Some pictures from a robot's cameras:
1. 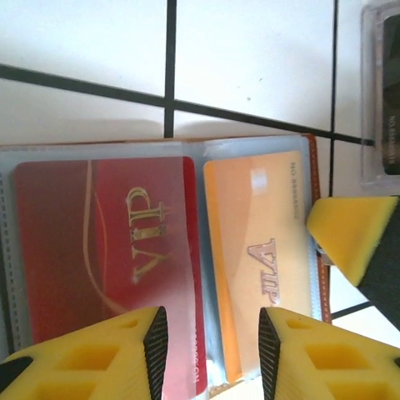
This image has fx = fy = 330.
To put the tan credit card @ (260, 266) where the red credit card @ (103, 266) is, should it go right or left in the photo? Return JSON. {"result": "left"}
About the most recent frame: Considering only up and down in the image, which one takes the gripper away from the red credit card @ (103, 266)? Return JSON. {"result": "down"}
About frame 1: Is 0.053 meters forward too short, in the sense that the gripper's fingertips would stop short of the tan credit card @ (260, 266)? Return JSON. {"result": false}
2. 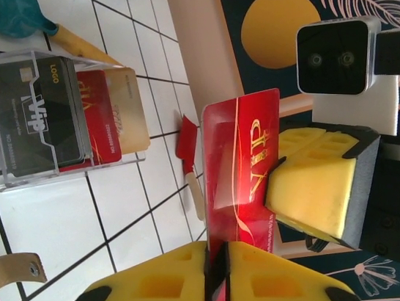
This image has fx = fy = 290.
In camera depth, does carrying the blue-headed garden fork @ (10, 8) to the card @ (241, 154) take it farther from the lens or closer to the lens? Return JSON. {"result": "closer"}
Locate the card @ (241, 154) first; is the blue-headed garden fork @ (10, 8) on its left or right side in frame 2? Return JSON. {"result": "left"}
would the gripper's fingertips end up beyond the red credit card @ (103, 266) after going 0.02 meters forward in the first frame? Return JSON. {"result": true}
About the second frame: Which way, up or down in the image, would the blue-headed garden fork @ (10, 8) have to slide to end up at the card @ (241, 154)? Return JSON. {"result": "down"}
